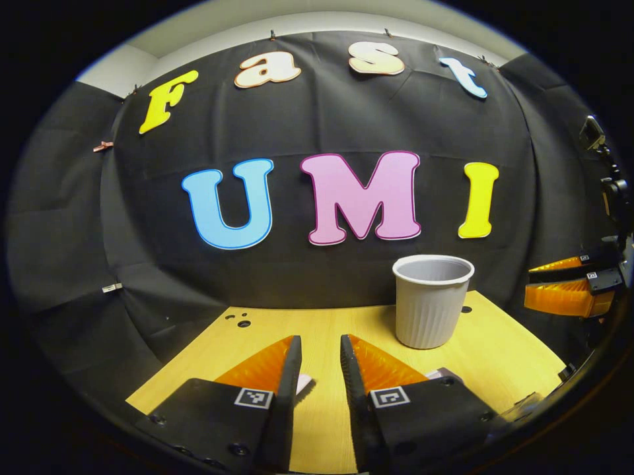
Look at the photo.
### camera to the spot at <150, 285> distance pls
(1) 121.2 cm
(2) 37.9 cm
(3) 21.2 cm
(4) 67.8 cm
4

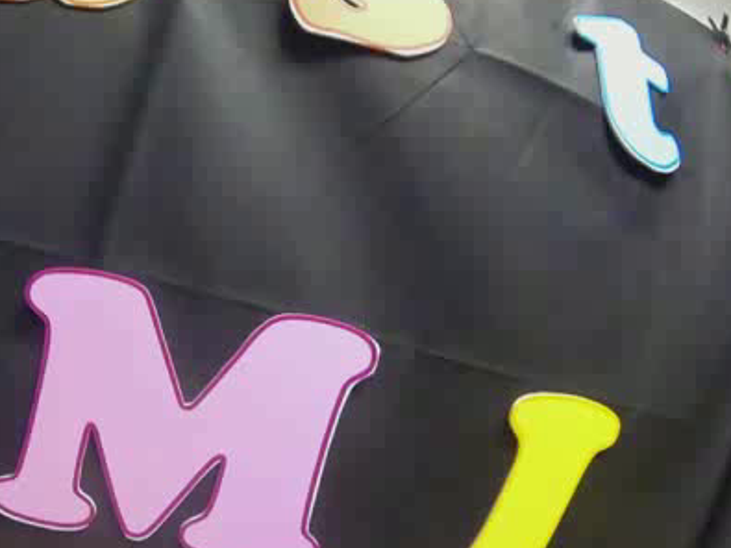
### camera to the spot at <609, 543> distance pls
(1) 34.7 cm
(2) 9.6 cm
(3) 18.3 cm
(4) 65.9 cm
4

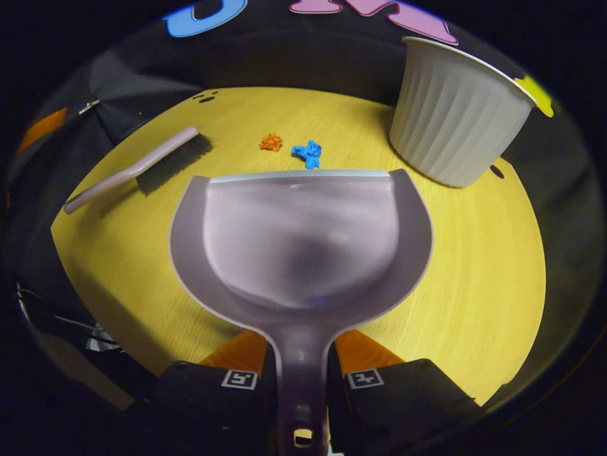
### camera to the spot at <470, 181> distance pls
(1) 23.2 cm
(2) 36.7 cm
1

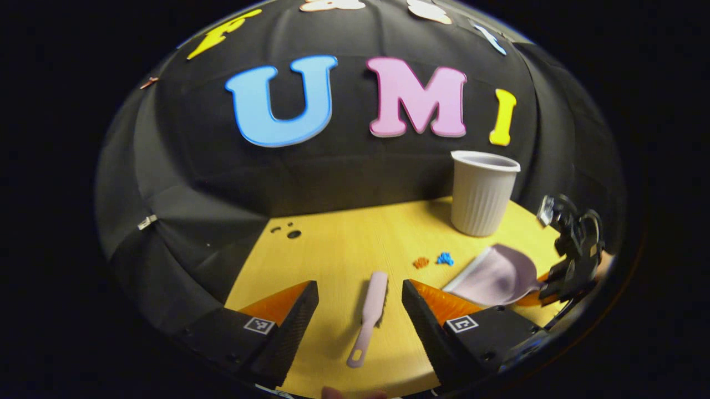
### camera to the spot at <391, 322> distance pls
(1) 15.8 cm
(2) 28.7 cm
2

